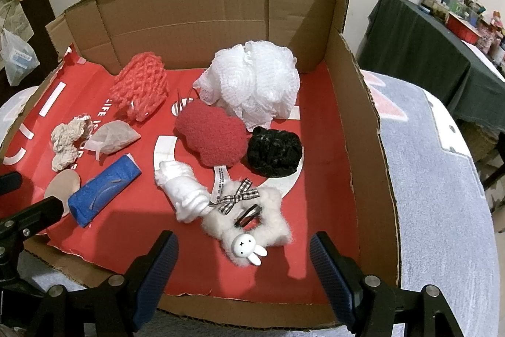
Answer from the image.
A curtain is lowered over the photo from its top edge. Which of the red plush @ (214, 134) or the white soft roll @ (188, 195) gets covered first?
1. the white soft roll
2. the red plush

2

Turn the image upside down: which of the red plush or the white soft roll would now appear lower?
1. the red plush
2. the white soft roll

1

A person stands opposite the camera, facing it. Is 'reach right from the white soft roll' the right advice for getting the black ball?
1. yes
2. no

2

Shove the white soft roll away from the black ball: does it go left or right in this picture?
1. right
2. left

2

